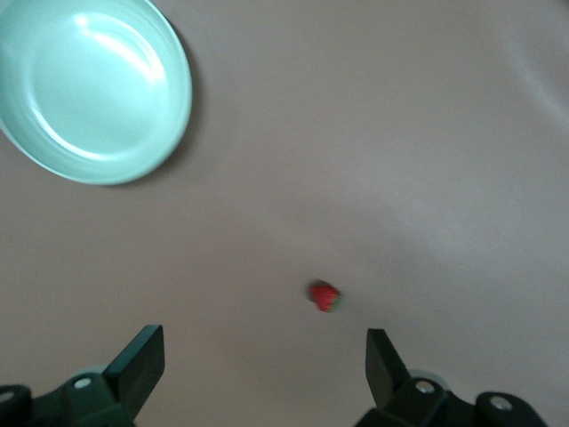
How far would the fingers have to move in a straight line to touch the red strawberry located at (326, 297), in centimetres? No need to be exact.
about 25 cm
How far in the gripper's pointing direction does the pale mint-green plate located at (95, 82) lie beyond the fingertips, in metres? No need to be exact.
about 0.21 m
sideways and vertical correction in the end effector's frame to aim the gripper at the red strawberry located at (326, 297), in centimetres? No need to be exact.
right 6 cm; down 5 cm
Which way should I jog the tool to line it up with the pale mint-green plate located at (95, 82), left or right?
left
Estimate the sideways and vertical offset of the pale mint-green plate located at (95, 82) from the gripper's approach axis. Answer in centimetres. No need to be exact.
left 19 cm; up 18 cm
